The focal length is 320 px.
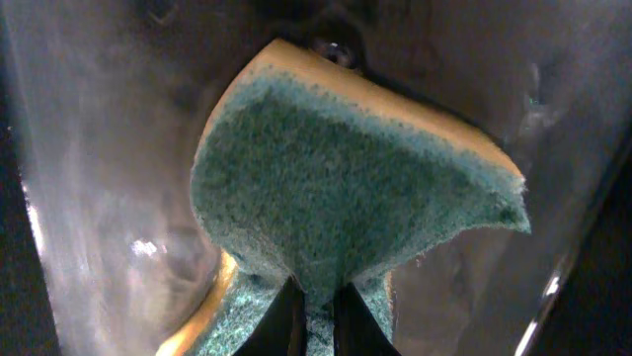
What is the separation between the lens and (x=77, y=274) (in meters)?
0.109

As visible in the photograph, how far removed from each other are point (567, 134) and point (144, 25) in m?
0.122

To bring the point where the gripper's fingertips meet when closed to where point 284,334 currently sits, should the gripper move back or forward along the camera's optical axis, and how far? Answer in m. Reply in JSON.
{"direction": "back", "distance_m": 0.034}

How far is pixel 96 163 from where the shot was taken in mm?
94

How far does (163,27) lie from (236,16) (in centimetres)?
1.9

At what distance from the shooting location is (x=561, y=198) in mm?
103

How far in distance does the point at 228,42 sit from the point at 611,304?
155 millimetres

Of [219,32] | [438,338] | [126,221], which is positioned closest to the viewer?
[219,32]

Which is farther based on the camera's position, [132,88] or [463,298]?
[463,298]

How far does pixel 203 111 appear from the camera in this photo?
0.091 m

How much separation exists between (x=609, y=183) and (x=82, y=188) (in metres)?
0.165

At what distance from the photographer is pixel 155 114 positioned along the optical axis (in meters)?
0.090

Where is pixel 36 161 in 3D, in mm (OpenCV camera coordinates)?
(-82, -5, 92)

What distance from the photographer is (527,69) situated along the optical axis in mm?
88

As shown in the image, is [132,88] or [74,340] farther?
[74,340]

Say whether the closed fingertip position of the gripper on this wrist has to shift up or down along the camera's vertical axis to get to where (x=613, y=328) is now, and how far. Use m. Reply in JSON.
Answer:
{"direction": "down", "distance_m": 0.021}

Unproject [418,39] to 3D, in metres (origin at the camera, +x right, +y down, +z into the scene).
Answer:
(0.027, -0.037, 0.085)

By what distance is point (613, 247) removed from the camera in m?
0.109

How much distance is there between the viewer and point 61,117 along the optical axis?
88mm

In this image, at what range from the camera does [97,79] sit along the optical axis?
0.085 metres

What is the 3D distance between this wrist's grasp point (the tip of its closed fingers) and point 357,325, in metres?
0.032

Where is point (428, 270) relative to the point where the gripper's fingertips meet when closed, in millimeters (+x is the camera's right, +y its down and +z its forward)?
(40, -1, 18)

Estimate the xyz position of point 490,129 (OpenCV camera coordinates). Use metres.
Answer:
(0.051, -0.015, 0.095)

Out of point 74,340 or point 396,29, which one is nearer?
point 396,29

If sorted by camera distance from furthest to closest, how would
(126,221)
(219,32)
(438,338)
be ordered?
(438,338) > (126,221) > (219,32)

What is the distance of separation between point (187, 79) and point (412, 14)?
62mm

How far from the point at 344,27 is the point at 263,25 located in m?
0.021
